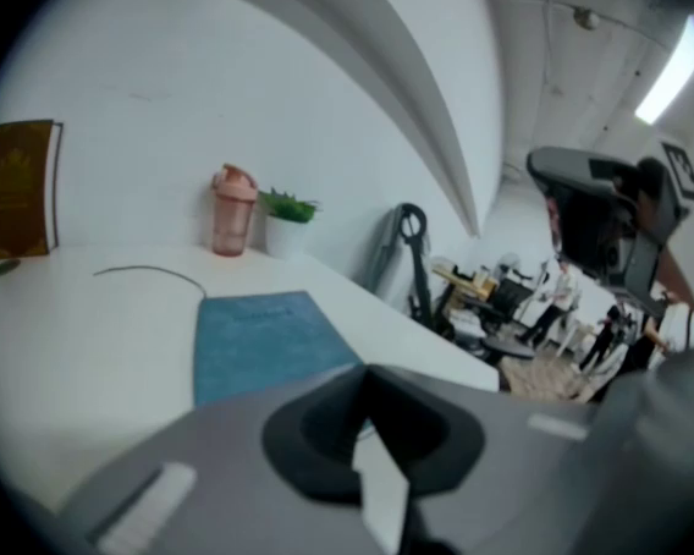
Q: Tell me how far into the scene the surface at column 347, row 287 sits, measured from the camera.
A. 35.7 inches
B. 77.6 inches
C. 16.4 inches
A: C.
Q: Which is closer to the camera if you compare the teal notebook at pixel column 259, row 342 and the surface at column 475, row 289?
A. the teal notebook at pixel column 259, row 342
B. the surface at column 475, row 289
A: A.
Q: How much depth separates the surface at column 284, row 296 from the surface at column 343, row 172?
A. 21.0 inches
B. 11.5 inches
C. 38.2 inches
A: B.
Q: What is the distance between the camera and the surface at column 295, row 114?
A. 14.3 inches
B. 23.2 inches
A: A.
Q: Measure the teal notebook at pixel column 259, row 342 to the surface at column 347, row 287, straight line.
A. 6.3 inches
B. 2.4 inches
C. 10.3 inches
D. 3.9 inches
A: C.
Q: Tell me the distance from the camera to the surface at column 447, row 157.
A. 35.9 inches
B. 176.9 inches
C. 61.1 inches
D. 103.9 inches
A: A.
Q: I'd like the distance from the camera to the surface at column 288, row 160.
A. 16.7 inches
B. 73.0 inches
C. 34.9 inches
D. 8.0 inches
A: A.
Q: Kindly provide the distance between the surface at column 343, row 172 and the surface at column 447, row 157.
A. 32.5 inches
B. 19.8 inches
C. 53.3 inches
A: A.
